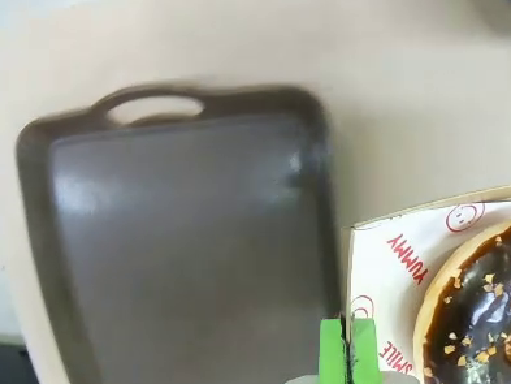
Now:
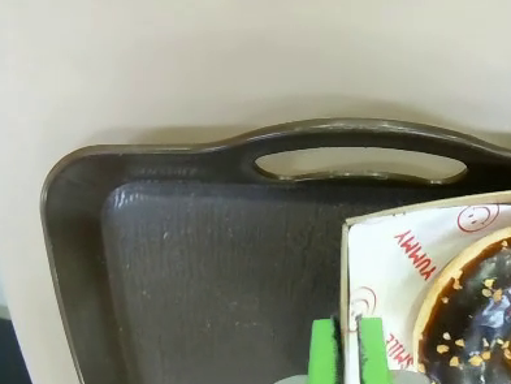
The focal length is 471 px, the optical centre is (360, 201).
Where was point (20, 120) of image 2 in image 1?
[3, 117]
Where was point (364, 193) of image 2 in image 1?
[163, 128]
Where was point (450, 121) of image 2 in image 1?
[201, 85]
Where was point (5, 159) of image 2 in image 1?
out of view
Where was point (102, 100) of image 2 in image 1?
[44, 101]
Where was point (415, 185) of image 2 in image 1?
[185, 120]
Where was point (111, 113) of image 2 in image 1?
[48, 107]
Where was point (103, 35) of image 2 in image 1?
[43, 68]
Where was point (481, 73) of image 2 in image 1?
[214, 58]
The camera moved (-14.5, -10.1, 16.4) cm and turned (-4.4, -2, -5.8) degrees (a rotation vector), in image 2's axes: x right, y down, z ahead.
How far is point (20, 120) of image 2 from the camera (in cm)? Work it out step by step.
Match in image 1: (3, 117)
Lens distortion: too large to triangulate
Depth by eye ≈ 19.9 cm
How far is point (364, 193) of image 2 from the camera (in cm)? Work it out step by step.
Match in image 1: (163, 128)
Lens distortion: too large to triangulate
Depth by eye ≈ 20.3 cm
